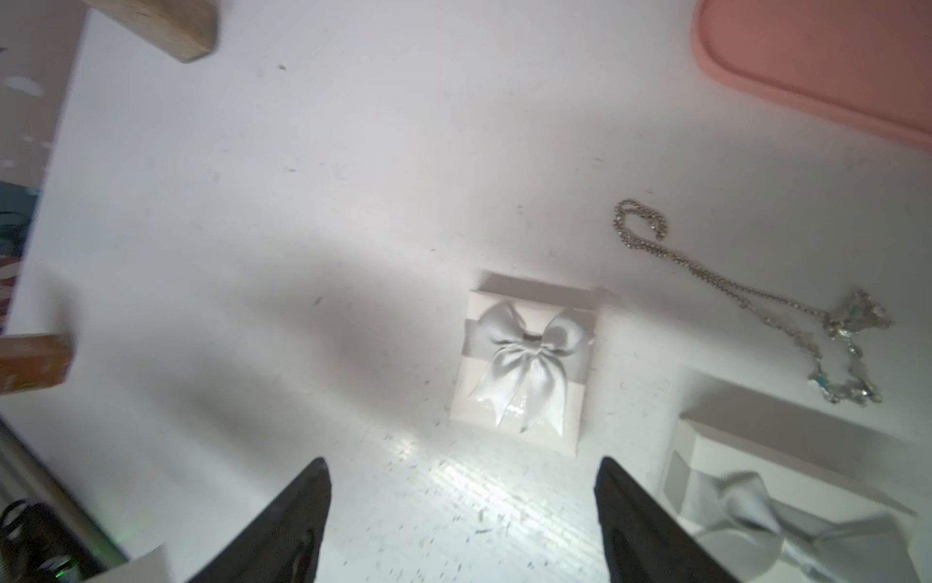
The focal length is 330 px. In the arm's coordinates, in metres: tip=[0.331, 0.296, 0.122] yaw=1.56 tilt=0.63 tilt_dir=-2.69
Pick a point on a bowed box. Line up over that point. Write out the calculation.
Bowed box: at (524, 368)
Going straight down, the gripper lands at: (516, 402)
Offset right in the picture ≈ 0.005 m
Offset up in the picture ≈ 0.017 m
Picture right, in the arm's axes = (cos(yaw), sin(yaw)) = (cos(1.56), sin(1.56)) = (0.011, 1.000)
Picture up, in the arm's axes = (-sin(yaw), cos(yaw)) = (-1.000, 0.011)
Move = offset right × picture right + offset up × picture up = 0.005 × (0.011, 1.000) + 0.017 × (-1.000, 0.011) = (-0.017, 0.005) m
Goal = tip + move = (0.331, 0.296) + (-0.017, 0.005) = (0.314, 0.301) m
Length of the move = √((-0.017)² + 0.005²) = 0.018 m
Already lined up (within 0.02 m)? 0.018 < 0.02, so yes
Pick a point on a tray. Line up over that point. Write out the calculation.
Tray: at (831, 66)
Going straight down, the gripper lands at: (516, 402)
Offset right in the picture ≈ 0.154 m
Offset up in the picture ≈ 0.160 m
Picture right, in the arm's axes = (cos(yaw), sin(yaw)) = (cos(1.56), sin(1.56)) = (0.011, 1.000)
Picture up, in the arm's axes = (-sin(yaw), cos(yaw)) = (-1.000, 0.011)
Move = offset right × picture right + offset up × picture up = 0.154 × (0.011, 1.000) + 0.160 × (-1.000, 0.011) = (-0.158, 0.156) m
Goal = tip + move = (0.331, 0.296) + (-0.158, 0.156) = (0.173, 0.452) m
Length of the move = √((-0.158)² + 0.156²) = 0.222 m
Already lined up (within 0.02 m)? 0.222 ≥ 0.02, so no
